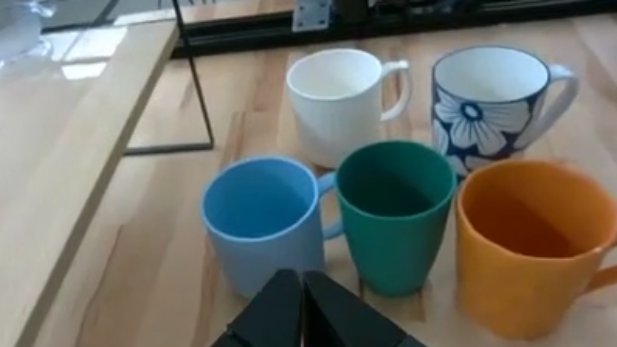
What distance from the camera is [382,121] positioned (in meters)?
0.559

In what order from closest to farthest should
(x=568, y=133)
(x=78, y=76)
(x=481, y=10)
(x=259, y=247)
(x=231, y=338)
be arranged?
1. (x=231, y=338)
2. (x=259, y=247)
3. (x=78, y=76)
4. (x=568, y=133)
5. (x=481, y=10)

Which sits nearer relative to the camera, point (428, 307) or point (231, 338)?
point (231, 338)

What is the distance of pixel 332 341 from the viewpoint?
3.01 inches

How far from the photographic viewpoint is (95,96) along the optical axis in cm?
40.6

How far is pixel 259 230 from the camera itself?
1.395ft

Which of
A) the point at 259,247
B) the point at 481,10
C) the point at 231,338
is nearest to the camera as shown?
the point at 231,338

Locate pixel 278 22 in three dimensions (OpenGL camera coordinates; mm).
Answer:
(-48, 230, -780)

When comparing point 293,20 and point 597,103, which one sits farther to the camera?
point 293,20

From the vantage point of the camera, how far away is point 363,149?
15.38 inches

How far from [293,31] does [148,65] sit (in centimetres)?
34.0

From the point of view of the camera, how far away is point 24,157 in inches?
13.85

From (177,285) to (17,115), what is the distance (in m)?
0.199

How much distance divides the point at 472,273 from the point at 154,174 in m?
0.363

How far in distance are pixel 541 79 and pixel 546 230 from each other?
0.131 meters

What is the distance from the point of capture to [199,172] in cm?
55.7

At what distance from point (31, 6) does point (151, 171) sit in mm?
210

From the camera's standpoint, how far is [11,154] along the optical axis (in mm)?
357

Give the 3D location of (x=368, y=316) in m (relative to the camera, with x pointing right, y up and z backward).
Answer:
(0.009, -0.023, -0.081)

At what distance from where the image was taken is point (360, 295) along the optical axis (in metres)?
0.411

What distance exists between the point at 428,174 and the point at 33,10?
14.76 inches

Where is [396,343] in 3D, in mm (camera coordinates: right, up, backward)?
(12, -24, -72)

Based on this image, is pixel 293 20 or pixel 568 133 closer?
pixel 568 133
